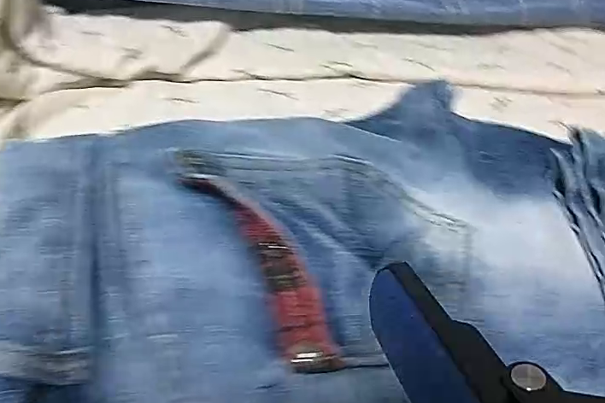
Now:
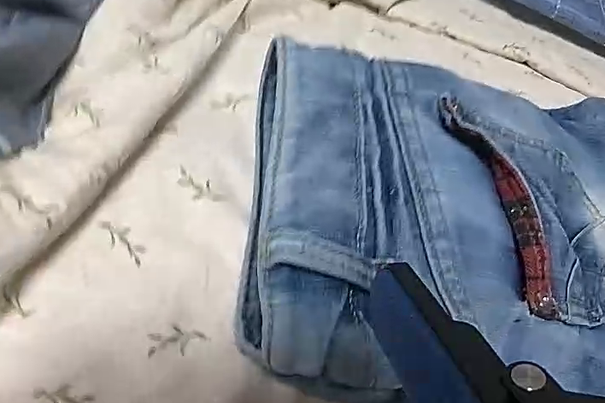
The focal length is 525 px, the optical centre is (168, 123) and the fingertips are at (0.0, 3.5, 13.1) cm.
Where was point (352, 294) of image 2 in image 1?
[33, 390]
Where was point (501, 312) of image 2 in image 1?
[243, 381]
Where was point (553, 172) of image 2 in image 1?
[345, 189]
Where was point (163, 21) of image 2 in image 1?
out of view
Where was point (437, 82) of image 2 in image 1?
[175, 137]
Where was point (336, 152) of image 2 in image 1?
[37, 246]
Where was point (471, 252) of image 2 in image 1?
[199, 319]
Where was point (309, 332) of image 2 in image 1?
out of view
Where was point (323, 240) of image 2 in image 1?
out of view
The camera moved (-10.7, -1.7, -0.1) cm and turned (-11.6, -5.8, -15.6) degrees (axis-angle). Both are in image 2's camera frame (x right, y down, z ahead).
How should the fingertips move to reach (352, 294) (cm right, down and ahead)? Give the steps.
In image 1: (33, 390)
Lens distortion: too large to triangulate
Estimated depth ≈ 16.5 cm
Right of the camera ≈ 6.3 cm
Down from the camera ≈ 5.8 cm
Offset = (right, down, depth) - fingertips = (6.3, 5.8, 16.5) - (0.0, 3.5, 13.1) = (6.3, 2.3, 3.4) cm
Would closing now pinch that exact spot? no
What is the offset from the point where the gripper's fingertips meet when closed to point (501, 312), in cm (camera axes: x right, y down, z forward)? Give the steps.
In image 1: (243, 381)
Lens distortion: too large to triangulate
Estimated depth ≈ 16.3 cm
Right of the camera ≈ 12.8 cm
Down from the camera ≈ 7.3 cm
Offset = (right, down, depth) - fingertips = (12.8, 7.3, 16.3) - (0.0, 3.5, 13.1) = (12.8, 3.8, 3.2) cm
Would closing now pinch that exact spot? no
